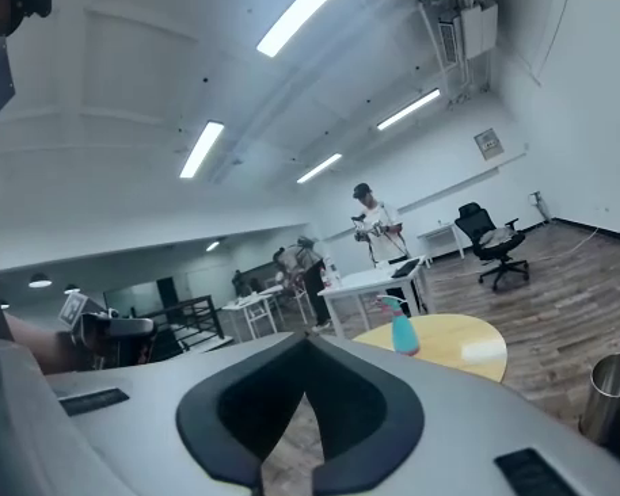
I'd like the distance from the camera to the spot at (394,45). Report lengths in feet. No need to be exact.
=> 8
The spot at (414,170) — depth? Report lengths in feet. No need to be exact.
=> 16
Assess if the spot at (160,225) is at a larger distance from the camera than the spot at (262,80).
=> yes
